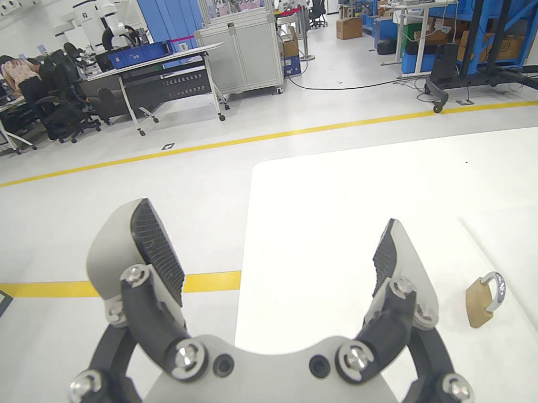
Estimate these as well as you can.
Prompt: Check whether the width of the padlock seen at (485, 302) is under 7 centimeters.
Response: yes

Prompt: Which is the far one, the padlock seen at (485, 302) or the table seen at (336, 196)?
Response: the table

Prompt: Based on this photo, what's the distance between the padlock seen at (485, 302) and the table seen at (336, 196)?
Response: 24.8 centimeters

